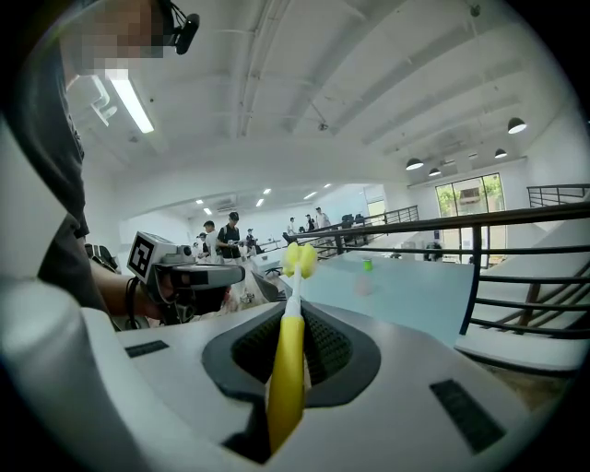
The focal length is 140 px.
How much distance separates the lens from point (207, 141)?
7.865 feet

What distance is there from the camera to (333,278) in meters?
0.94

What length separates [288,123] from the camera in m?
2.76

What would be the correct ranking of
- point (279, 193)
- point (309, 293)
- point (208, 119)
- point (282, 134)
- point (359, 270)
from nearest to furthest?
point (309, 293) < point (359, 270) < point (208, 119) < point (282, 134) < point (279, 193)

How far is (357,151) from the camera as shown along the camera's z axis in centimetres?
392.0

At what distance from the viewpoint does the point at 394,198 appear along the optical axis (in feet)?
15.68

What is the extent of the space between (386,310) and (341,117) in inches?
162.83

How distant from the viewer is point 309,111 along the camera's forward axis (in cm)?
238.7

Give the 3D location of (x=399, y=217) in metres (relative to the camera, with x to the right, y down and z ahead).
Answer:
(4.302, -0.706, 4.791)

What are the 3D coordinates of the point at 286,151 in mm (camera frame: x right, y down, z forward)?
(-171, -2032, 3102)

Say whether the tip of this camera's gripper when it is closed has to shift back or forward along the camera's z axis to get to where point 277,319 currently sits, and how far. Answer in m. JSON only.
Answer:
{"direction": "back", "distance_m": 0.019}

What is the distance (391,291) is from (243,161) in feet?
10.71

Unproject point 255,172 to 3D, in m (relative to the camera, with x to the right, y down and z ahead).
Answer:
(-0.826, -1.364, 2.862)

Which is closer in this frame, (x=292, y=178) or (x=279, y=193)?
(x=292, y=178)

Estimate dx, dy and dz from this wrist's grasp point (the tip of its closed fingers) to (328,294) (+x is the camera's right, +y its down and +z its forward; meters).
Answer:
(0.208, 0.289, 0.635)

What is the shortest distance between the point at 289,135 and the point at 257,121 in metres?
0.93

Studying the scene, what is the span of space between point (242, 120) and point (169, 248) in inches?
121.05

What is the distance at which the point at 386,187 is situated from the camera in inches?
181.04

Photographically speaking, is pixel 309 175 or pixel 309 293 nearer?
pixel 309 293

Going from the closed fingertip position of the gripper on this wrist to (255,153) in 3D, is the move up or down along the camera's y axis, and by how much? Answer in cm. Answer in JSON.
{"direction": "up", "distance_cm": 188.9}

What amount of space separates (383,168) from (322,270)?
5.32m

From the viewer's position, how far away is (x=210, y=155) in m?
2.45

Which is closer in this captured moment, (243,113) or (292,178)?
(243,113)

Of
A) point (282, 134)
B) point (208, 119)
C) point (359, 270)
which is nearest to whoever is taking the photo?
point (359, 270)

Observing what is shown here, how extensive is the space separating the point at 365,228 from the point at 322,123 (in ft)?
7.32

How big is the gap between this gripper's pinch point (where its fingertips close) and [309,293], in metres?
0.77

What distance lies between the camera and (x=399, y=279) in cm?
66.7
